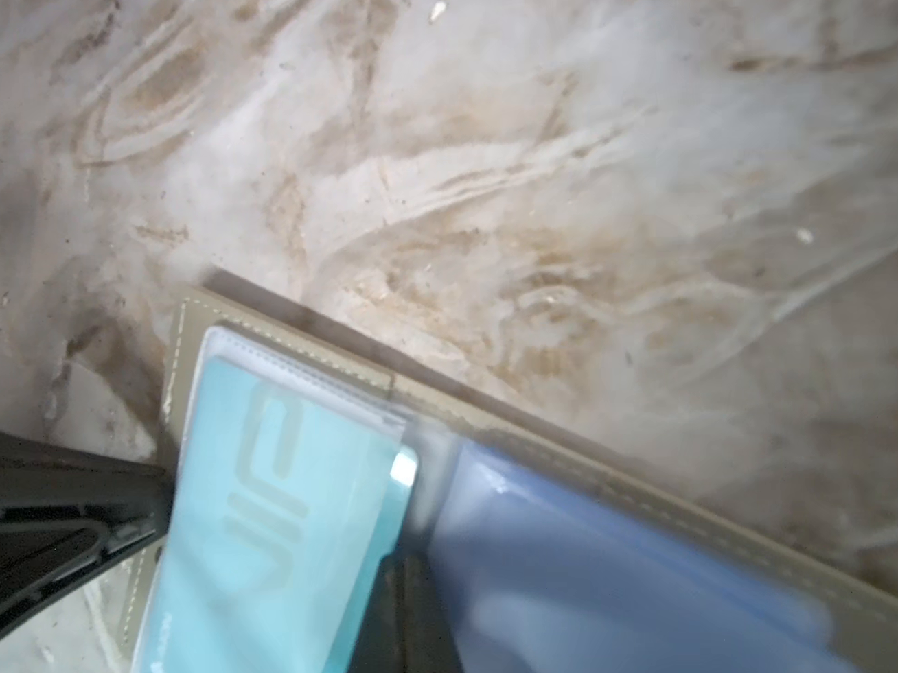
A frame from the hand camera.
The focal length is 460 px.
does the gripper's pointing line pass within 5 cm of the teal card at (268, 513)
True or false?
true
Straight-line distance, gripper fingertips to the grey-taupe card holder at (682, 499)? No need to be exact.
about 6 cm
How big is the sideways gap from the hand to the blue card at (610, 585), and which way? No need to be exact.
right by 4 cm
